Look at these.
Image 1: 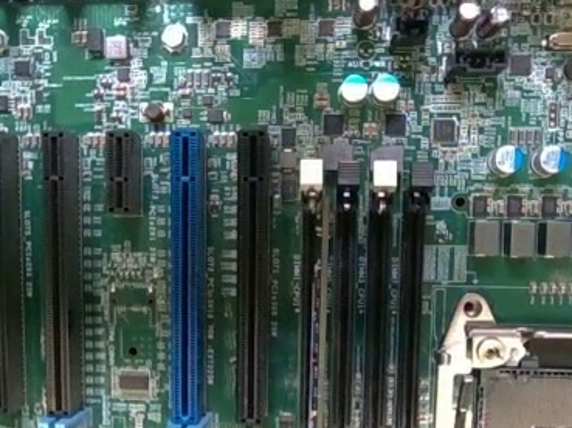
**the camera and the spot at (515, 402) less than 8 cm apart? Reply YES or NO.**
NO

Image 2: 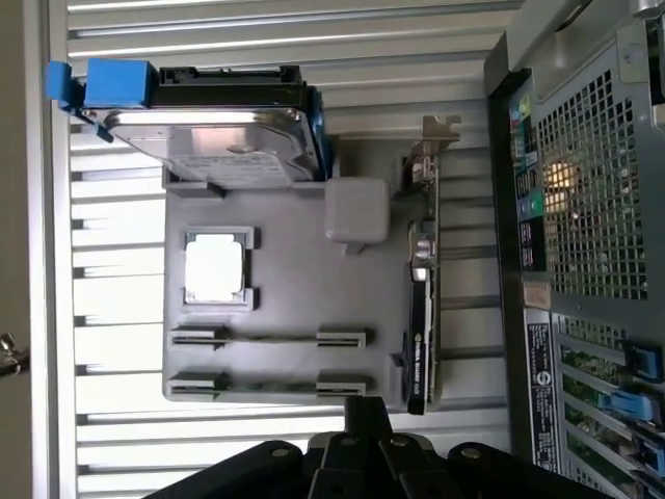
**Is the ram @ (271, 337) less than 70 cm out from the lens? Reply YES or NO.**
YES

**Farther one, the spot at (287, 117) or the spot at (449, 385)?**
the spot at (449, 385)

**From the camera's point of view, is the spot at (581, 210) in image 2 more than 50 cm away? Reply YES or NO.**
NO

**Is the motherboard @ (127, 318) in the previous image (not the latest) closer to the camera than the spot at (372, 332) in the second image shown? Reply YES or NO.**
YES

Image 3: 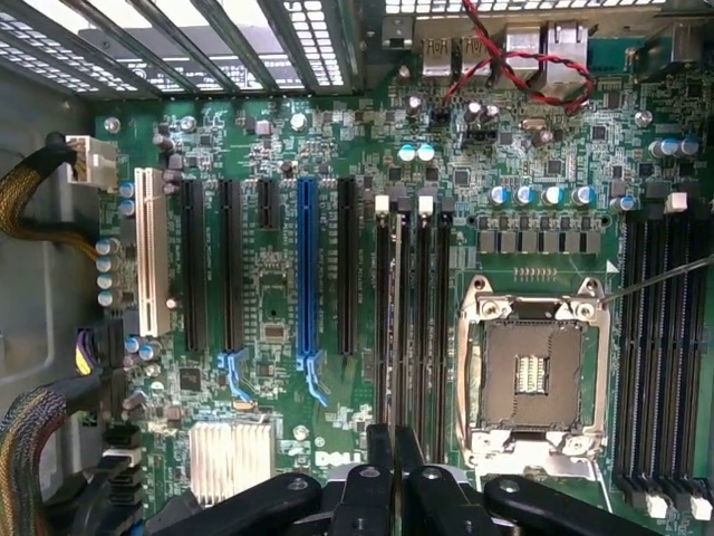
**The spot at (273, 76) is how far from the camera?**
20.4 cm

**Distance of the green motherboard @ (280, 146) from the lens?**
22.9 cm

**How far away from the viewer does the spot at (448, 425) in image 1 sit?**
18.8 cm

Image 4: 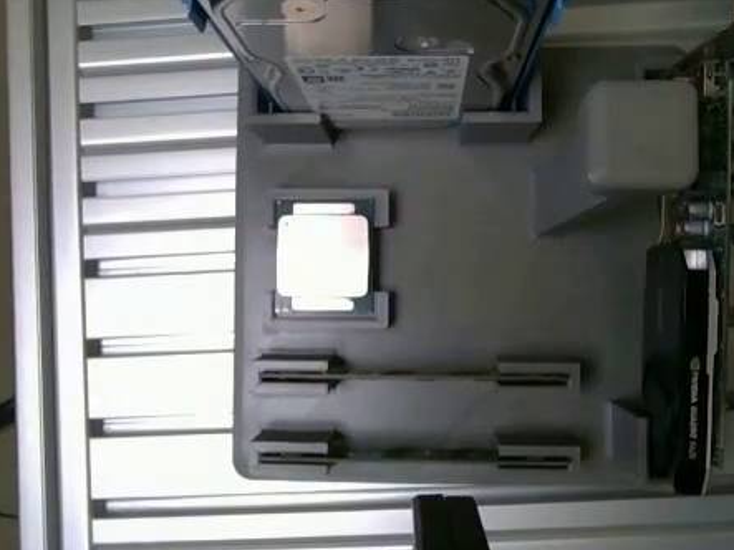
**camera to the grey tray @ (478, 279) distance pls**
30.5 cm

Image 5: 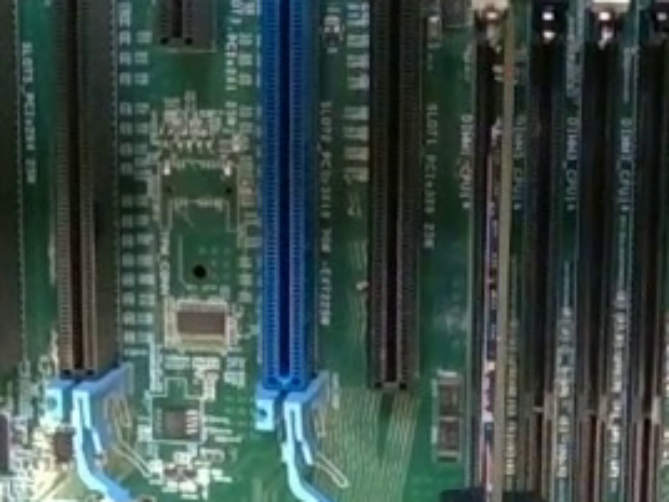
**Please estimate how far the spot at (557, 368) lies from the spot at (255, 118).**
7.7 cm

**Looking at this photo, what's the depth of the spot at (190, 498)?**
21.2 cm

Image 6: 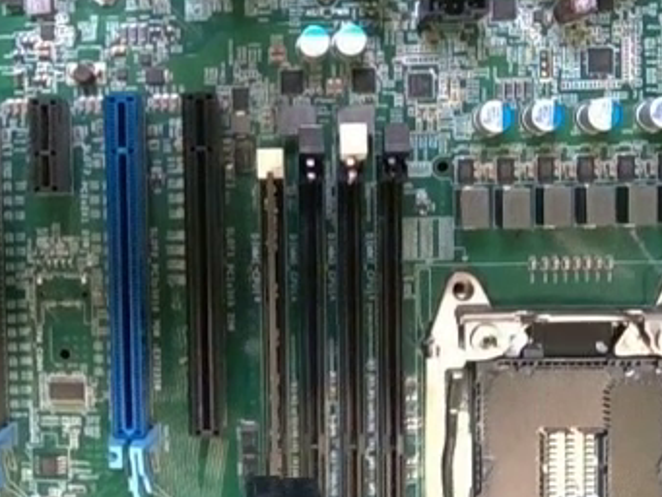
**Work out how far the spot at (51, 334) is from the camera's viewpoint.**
20.5 cm

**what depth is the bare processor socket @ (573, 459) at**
21.5 cm

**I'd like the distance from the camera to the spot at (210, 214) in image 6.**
19.6 cm

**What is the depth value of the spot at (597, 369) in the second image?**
23.0 cm

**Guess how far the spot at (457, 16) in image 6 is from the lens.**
19.4 cm

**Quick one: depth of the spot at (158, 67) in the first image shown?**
19.7 cm

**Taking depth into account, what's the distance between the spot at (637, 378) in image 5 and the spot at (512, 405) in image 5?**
2.5 cm

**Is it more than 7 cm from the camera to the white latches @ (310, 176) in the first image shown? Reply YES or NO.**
YES

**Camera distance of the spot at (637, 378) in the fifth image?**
19.0 cm

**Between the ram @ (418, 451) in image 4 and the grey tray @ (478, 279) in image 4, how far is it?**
8.5 cm

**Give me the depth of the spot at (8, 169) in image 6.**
20.0 cm

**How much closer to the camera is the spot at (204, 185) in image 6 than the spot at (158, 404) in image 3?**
4.8 cm

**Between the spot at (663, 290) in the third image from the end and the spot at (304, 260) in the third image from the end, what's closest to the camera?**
the spot at (663, 290) in the third image from the end

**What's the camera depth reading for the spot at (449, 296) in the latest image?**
20.8 cm

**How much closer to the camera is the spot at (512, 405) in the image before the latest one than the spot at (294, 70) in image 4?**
3.4 cm

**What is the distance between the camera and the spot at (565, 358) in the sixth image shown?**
21.3 cm

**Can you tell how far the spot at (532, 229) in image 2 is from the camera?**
28.6 cm

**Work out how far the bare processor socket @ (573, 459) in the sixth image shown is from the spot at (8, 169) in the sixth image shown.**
17.1 cm

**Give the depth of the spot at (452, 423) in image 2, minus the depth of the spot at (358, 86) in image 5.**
13.1 cm

